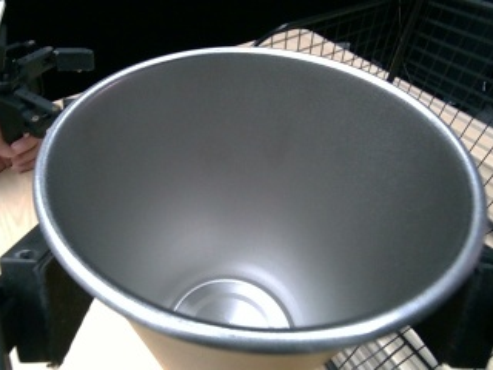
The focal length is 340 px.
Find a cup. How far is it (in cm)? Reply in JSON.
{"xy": [262, 207], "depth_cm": 11.6}
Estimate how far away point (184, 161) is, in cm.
10.2
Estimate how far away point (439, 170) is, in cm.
6.2
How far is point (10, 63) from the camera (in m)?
0.327
